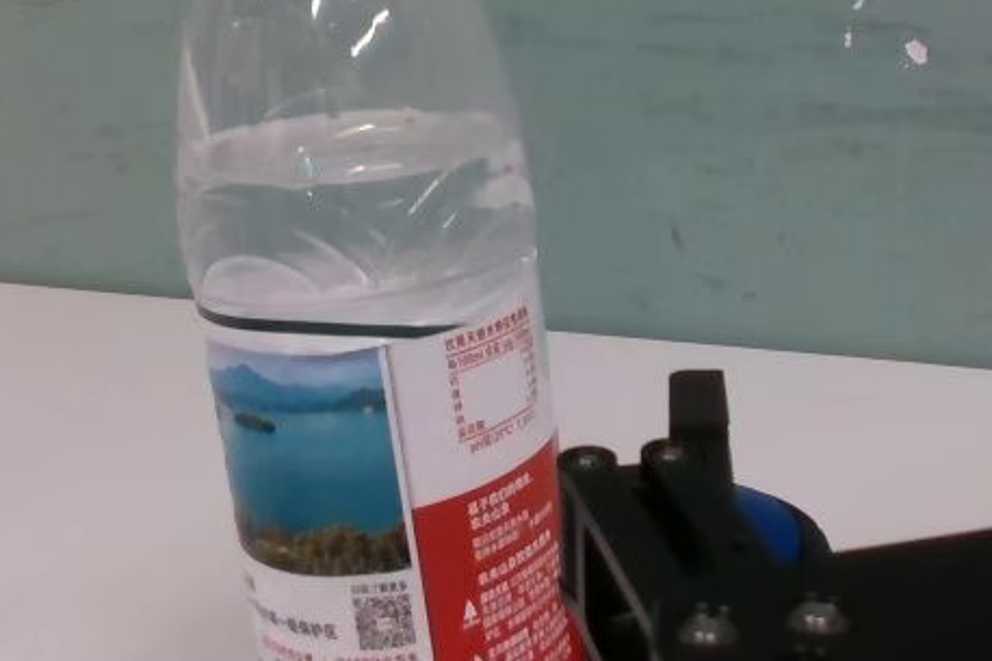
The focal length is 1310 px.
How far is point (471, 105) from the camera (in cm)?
23.3
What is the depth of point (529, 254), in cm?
24.4
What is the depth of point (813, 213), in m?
0.521
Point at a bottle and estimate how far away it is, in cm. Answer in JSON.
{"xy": [360, 215], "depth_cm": 21.8}
